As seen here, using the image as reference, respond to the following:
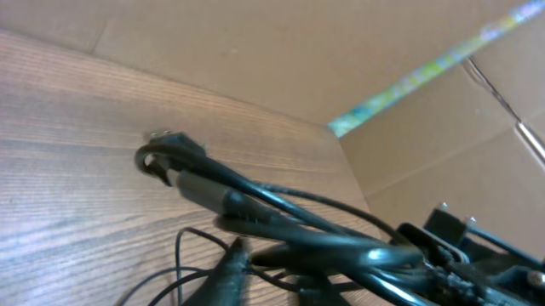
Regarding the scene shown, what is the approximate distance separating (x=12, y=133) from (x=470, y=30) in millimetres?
886

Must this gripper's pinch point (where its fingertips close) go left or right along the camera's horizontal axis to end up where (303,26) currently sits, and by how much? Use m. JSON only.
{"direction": "right", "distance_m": 0.055}

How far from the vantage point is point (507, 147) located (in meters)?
0.644

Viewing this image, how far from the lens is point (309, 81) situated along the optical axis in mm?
649

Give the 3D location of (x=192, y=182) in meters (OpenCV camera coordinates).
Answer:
(-0.030, 0.011, 0.104)

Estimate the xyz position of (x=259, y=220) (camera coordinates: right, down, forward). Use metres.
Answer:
(-0.005, 0.023, 0.094)

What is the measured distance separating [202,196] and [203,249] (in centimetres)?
32.1

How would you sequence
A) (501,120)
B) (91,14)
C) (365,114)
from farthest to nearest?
(365,114) > (501,120) > (91,14)

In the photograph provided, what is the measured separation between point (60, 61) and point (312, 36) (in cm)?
40.4

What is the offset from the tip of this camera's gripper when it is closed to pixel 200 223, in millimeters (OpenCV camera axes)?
(-106, 70, 312)

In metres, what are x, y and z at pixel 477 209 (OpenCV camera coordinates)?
(0.499, 0.138, 0.670)

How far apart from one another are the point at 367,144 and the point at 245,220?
0.842 m

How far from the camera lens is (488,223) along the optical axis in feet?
2.142

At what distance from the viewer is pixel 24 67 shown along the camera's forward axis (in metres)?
0.337

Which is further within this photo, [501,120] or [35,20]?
[501,120]

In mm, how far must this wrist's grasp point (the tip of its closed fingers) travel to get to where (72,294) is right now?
280

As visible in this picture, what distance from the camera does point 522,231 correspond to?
0.613 meters

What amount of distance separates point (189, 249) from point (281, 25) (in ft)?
1.277

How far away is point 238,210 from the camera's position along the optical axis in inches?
3.77

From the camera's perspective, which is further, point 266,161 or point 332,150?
point 332,150

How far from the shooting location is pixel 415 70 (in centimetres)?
75.4

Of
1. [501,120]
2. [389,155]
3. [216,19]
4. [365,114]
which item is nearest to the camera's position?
[216,19]

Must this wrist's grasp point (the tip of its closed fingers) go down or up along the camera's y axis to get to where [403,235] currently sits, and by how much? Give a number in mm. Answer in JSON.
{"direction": "down", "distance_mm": 21}

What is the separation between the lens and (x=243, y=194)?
0.099 metres

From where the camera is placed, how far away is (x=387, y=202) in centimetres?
81.7

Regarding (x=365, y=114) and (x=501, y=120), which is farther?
(x=365, y=114)

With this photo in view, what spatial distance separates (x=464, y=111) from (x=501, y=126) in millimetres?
86
